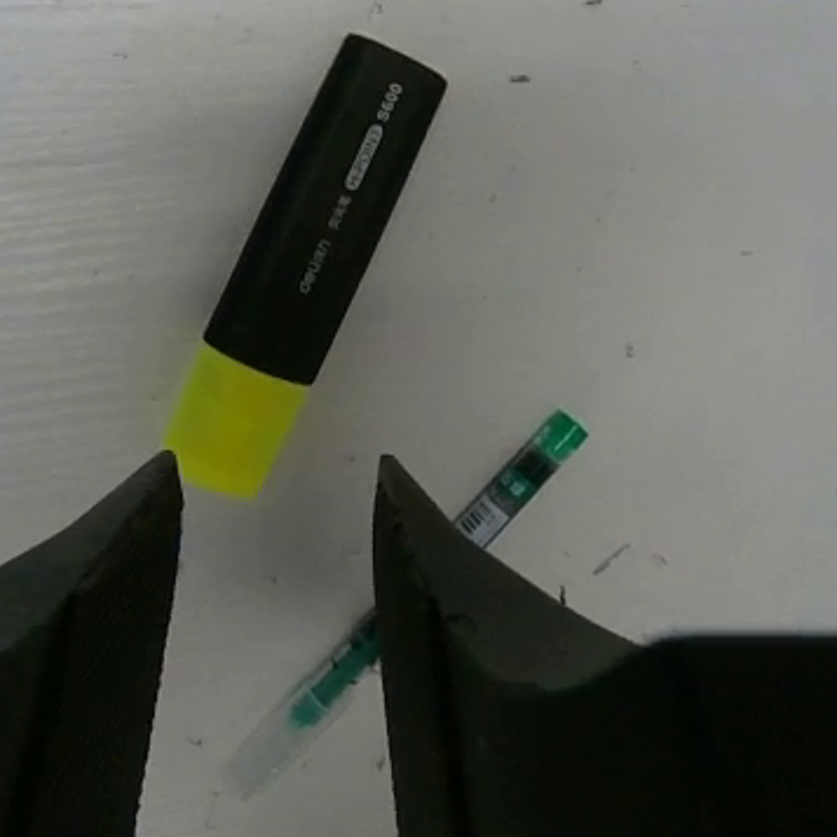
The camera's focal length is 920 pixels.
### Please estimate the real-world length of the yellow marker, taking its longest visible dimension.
approx. 104 mm

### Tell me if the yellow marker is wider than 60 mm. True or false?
false

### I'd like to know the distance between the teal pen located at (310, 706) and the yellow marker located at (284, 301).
approx. 122 mm

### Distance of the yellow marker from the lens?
approx. 199 mm

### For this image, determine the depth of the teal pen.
approx. 255 mm

